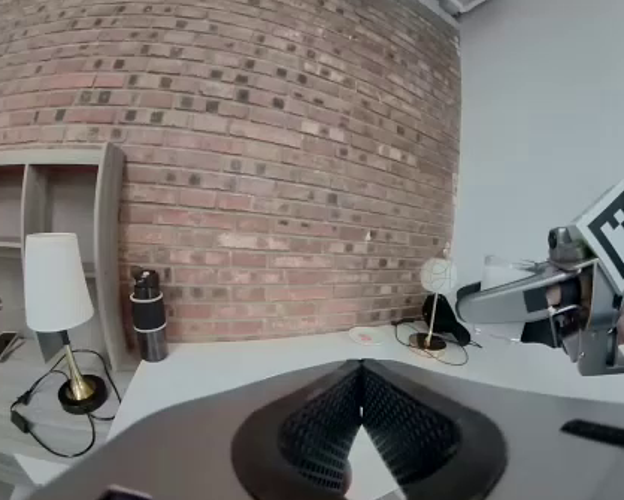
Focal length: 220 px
Q1. what is the distance from camera to the spot at pixel (433, 157) minus the distance to the spot at pixel (239, 190)
A: 391 millimeters
B: 136 millimeters
C: 231 millimeters
D: 81 millimeters
A1. C

Q2. Based on this photo, what's the distance between the spot at pixel (230, 81) and the spot at pixel (215, 370)?
A: 872 millimeters
B: 257 millimeters
C: 1604 millimeters
D: 474 millimeters
A2. A

Q3. Give the depth of the spot at pixel (230, 81) relative to the camera.
A: 635 millimeters
B: 2892 millimeters
C: 6171 millimeters
D: 1355 millimeters
A3. A

Q4. At what distance from the camera does the spot at pixel (232, 70) appear?
A: 630 millimeters
B: 978 millimeters
A4. A

Q5. how far between the spot at pixel (367, 72) and the spot at pixel (239, 190)
A: 704 millimeters
B: 416 millimeters
A5. A

Q6. Is it the case that the spot at pixel (215, 370) is closer to the camera than the spot at pixel (367, 72)?
A: No
B: Yes
A6. B

